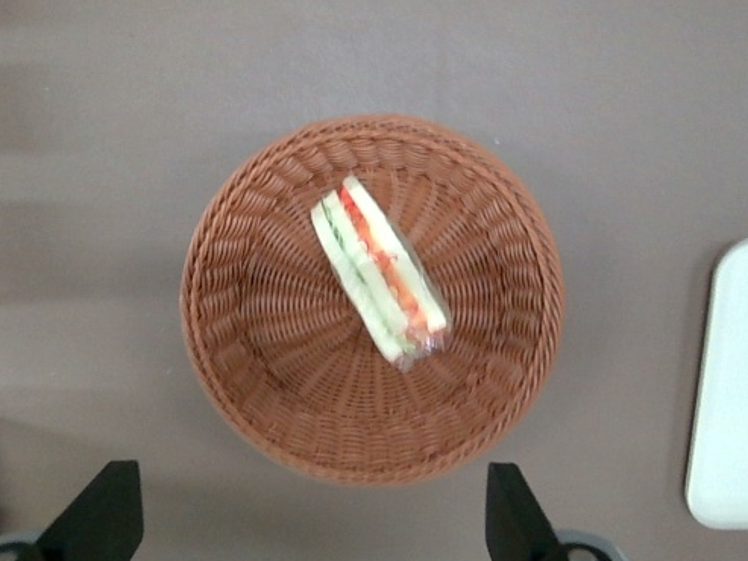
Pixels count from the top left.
[request] The sandwich doesn't move. Which way, right or left, does the basket at (238, 349) need to travel in the image to reach it?
(a) right (b) left
[reply] a
[request] Does a 20cm forward stroke of the gripper leave the fingertips short of the basket at (238, 349)?
(a) No (b) Yes
[reply] b
